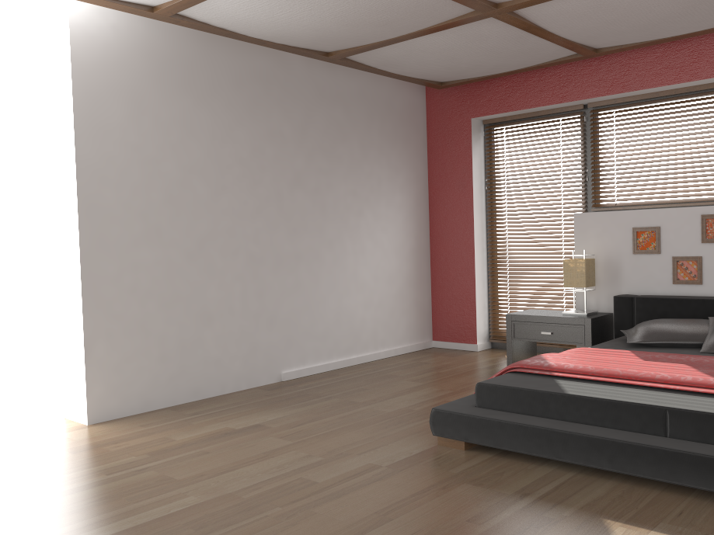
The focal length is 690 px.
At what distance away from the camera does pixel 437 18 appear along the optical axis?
4.18 metres

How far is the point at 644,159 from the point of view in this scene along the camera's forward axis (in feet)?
17.6

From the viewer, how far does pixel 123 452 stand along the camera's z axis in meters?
3.51

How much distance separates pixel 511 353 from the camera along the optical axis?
5.37 meters

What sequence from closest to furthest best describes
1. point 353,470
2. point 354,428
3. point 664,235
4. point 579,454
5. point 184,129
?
point 579,454 → point 353,470 → point 354,428 → point 184,129 → point 664,235

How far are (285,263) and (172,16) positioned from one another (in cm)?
193

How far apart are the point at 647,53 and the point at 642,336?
7.25 feet

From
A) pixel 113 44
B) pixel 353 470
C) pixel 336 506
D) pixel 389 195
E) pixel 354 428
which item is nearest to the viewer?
pixel 336 506

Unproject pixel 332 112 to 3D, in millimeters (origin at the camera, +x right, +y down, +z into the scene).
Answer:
(-194, -1255, 5568)

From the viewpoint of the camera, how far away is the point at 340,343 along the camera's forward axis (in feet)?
18.5

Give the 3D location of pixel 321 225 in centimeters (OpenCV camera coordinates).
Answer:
(-28, -33, 547)

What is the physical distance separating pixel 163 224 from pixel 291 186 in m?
1.14

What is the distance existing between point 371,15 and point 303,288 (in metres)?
2.18

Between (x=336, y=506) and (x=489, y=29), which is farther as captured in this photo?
(x=489, y=29)

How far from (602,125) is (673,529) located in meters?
3.95

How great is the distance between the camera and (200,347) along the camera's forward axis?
15.2 feet

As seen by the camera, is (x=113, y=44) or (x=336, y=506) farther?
(x=113, y=44)

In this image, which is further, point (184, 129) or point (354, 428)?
point (184, 129)

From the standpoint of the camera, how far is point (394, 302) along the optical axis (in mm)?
6143

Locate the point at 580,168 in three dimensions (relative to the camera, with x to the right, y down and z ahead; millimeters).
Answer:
(1853, -817, 5665)

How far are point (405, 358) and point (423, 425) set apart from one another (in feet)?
7.15

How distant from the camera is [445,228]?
6.40m

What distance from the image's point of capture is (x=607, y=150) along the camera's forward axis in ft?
18.3
